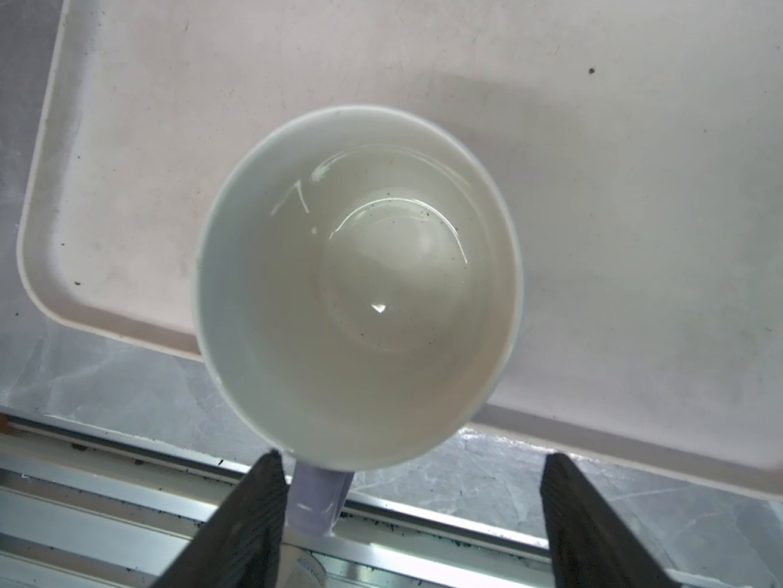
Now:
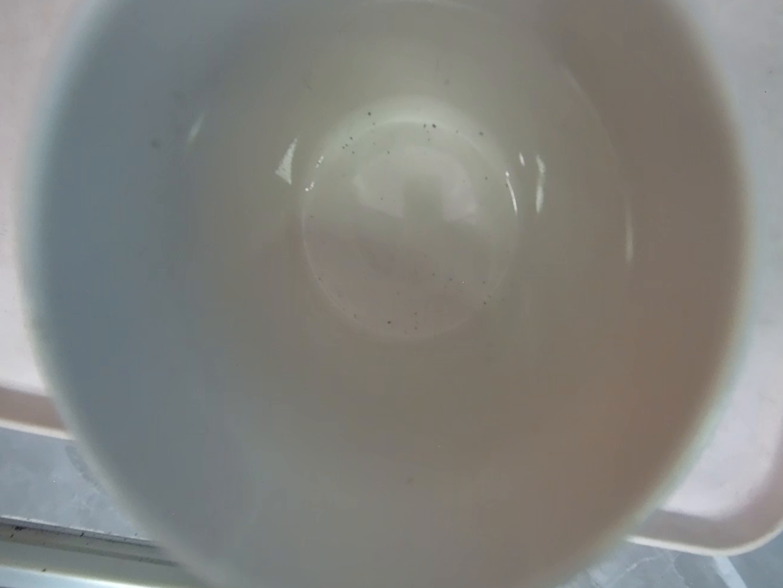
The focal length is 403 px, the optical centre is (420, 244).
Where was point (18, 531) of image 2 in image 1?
[142, 455]
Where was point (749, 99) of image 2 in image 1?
[761, 73]
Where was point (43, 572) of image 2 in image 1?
[160, 491]
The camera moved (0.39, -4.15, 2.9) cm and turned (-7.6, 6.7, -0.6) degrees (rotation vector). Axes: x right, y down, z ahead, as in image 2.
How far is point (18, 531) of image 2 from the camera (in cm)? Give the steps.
In image 1: (142, 455)
Lens distortion: small, but non-square pixels can throw off triangulation
Depth ≈ 17.1 cm
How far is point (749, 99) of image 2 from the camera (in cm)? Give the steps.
In image 1: (761, 73)
Lens distortion: small, but non-square pixels can throw off triangulation
Depth ≈ 15.5 cm
